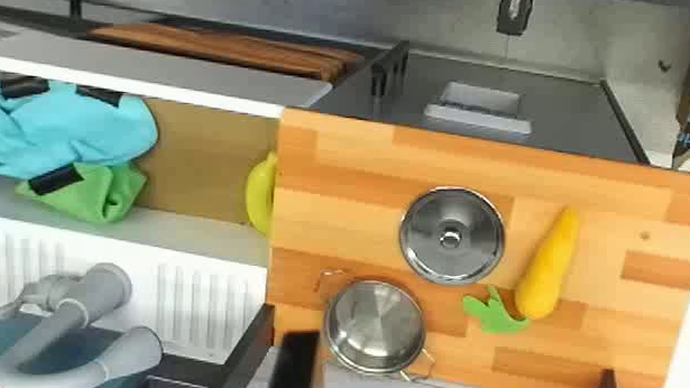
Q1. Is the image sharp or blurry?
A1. Blurry

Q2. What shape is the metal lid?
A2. The lid is round, with a small knob in the middle.

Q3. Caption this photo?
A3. A toy kitchen with a metal pot, its lid and a pretend vegetable on a wooden counter.

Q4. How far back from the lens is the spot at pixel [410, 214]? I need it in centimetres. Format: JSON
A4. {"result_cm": 75.7}

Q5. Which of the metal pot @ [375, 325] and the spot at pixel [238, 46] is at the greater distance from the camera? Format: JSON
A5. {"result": "spot at pixel [238, 46]"}

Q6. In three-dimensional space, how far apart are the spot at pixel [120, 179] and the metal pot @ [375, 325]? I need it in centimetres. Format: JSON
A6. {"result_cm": 31.0}

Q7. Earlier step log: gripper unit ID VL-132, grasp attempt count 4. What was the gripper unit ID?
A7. VL-132

